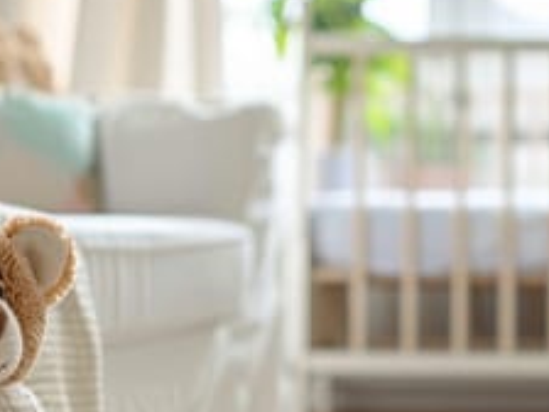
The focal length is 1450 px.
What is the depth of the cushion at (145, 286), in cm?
181.1
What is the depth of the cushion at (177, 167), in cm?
216.2
